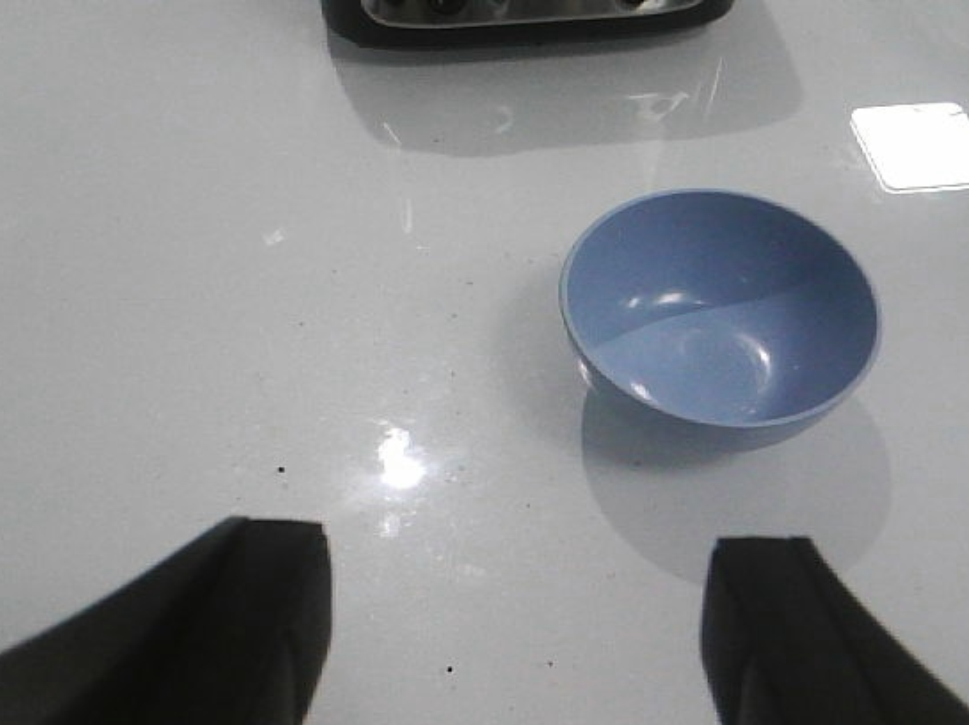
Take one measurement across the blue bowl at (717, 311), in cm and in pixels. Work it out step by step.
True span ≈ 13.4 cm
Edges: (576, 244), (860, 381)
Span in pixels = sqrt((860 - 576)^2 + (381 - 244)^2) = 315 px
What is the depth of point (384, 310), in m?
0.437
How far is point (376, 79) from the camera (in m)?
0.550
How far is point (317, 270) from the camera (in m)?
0.453
